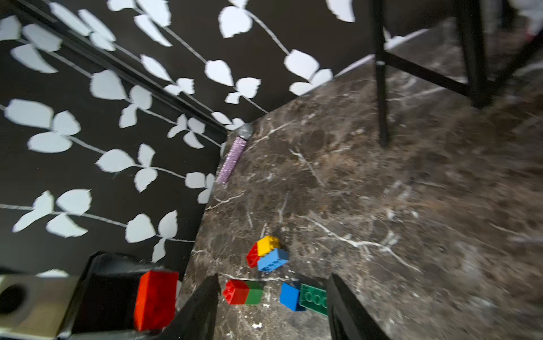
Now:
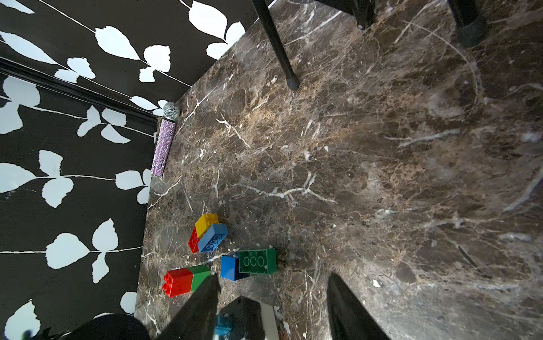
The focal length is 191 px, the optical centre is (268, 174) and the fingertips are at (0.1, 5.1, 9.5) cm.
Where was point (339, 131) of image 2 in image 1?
[433, 202]
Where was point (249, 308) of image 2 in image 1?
out of view
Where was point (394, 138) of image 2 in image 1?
[503, 228]
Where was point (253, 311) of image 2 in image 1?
out of view
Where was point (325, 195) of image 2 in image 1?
[407, 261]
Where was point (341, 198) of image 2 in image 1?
[427, 270]
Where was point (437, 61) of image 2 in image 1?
out of view
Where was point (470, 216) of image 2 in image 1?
out of view
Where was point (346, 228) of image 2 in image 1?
[430, 303]
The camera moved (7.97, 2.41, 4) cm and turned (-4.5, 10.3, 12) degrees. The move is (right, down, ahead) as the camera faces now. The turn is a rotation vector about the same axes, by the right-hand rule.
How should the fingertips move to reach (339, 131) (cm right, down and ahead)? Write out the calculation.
In image 1: (433, 202)
Lens distortion: small
Corrected for the turn = (433, 202) rotated by (4.5, -10.3, -12) degrees = (381, 157)
Disparity in x = 381 - 339 = 42 px
Pixels from centre = 381 - 268 = 113 px
Depth = (focal length × move right - pixels from centre × move ahead) / disparity = (191 × 7.97 - 113 × 4) / 42 = (1522.27 - 452) / 42 = 1070.27 / 42 = 25.5 cm
Right of the camera ≈ 9.5 cm
Down from the camera ≈ -5.4 cm
Offset = (right, down, depth) - fingertips = (9.5, -5.4, 25.5) - (0.1, 5.1, 9.5) = (9.4, -10.5, 16.0) cm
Would the fingertips close on that exact spot? no
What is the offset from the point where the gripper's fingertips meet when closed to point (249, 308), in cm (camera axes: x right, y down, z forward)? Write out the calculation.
In image 1: out of view, so can't triangulate
Estimated depth ≈ 17.6 cm
Right of the camera ≈ -1.8 cm
Down from the camera ≈ 11.5 cm
Offset = (right, down, depth) - fingertips = (-1.8, 11.5, 17.6) - (0.1, 5.1, 9.5) = (-1.9, 6.4, 8.1) cm
Would the fingertips close on that exact spot? no
